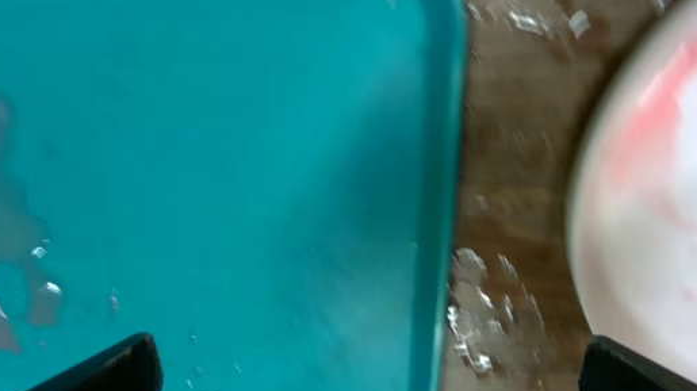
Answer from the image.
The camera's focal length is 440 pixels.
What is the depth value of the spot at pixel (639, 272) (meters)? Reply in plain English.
The camera is separated from the spot at pixel (639, 272) by 0.161 meters.

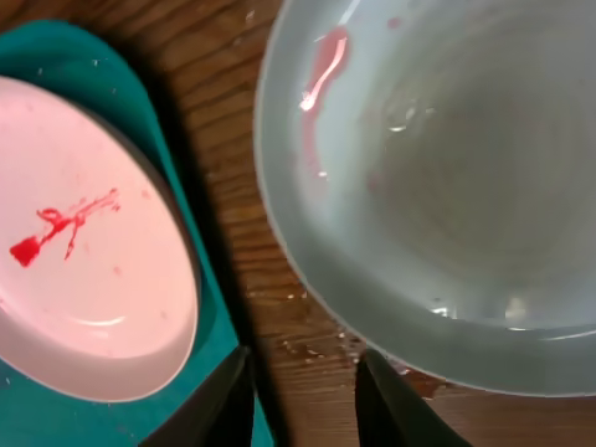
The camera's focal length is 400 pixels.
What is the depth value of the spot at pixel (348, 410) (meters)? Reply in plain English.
The camera is separated from the spot at pixel (348, 410) by 0.219 meters.

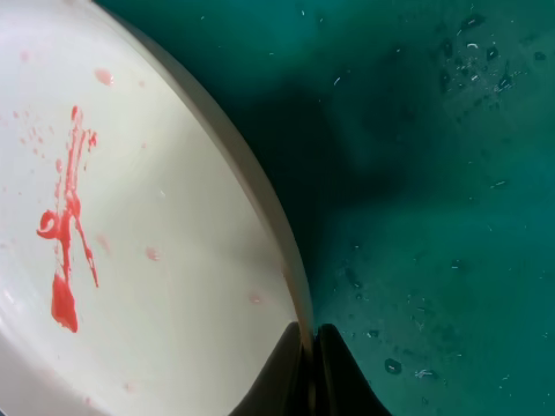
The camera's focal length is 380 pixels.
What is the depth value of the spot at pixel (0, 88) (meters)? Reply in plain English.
The camera is separated from the spot at pixel (0, 88) by 0.128 meters.

